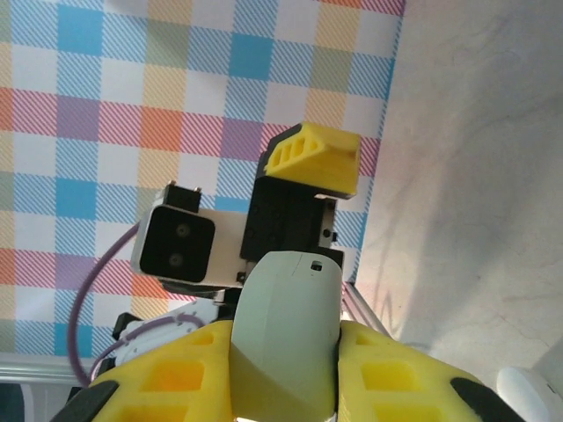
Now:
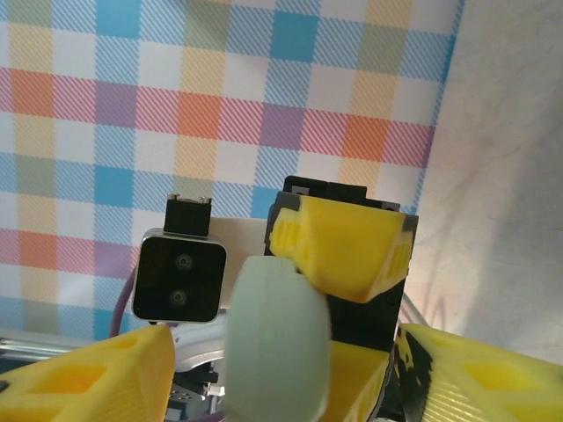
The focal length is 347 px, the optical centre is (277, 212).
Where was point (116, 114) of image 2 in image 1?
[78, 128]
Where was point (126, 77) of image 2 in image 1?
[88, 92]
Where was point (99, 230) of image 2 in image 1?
[61, 243]
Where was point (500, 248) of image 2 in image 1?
[432, 244]
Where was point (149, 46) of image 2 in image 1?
[112, 63]
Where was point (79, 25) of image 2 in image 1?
[40, 41]
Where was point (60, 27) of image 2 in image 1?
[20, 42]
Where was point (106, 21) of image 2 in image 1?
[67, 38]
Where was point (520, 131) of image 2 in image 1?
[443, 142]
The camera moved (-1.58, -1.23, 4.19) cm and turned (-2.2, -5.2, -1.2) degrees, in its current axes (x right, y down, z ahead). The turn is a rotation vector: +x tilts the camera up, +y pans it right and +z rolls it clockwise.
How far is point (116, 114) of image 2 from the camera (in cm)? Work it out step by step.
Match in image 1: (78, 128)
Lens distortion: small
Without the rotation = (78, 128) rotated by (2.2, 5.2, 1.2) degrees = (118, 114)
Parallax in x = 118 - 116 = 2 px, too small to triangulate
Estimated depth: about 72.0 cm
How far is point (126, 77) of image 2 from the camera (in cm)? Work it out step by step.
Match in image 1: (88, 92)
Lens distortion: small
Without the rotation = (88, 92) rotated by (2.2, 5.2, 1.2) degrees = (127, 79)
Parallax in y = 79 - 77 = 2 px, too small to triangulate
Estimated depth: about 70.2 cm
